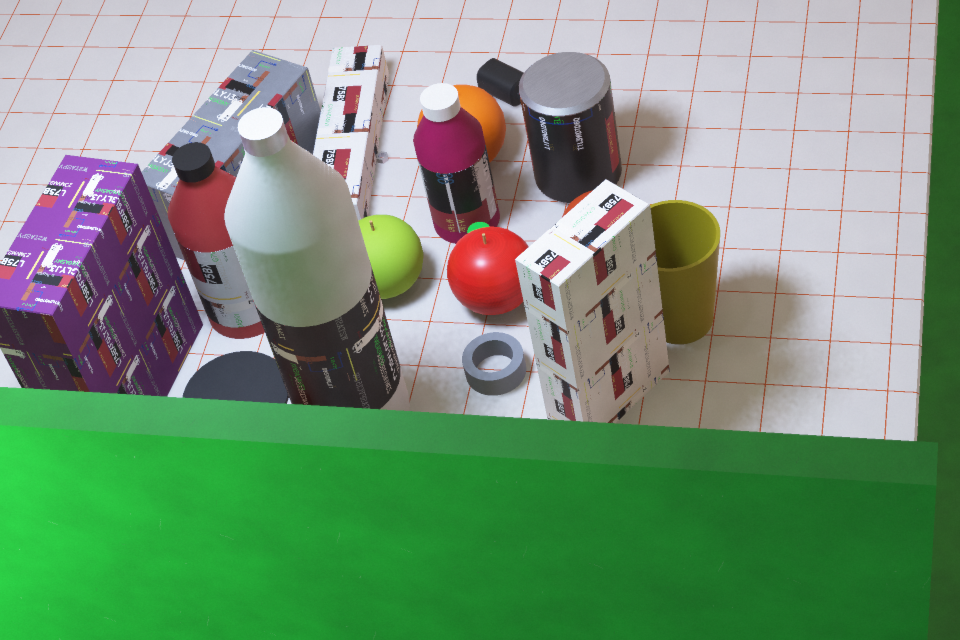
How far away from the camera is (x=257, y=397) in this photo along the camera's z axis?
1.495m

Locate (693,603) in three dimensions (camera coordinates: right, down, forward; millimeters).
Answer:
(91, 121, 811)

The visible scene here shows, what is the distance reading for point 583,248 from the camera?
1.295m

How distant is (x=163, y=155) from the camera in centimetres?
156.5

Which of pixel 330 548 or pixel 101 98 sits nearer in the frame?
pixel 330 548

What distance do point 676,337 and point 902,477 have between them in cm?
74.6

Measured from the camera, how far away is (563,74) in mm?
1525

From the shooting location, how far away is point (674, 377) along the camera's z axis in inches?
57.12

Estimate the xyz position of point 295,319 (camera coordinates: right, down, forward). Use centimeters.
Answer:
(-12.9, 0.0, 132.7)

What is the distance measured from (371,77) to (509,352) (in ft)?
1.065

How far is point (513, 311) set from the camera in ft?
4.980

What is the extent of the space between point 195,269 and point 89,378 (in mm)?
142

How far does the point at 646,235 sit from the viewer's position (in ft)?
4.363

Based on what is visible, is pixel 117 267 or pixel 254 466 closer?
pixel 254 466

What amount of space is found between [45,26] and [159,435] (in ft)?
3.753

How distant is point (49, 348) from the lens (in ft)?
4.473
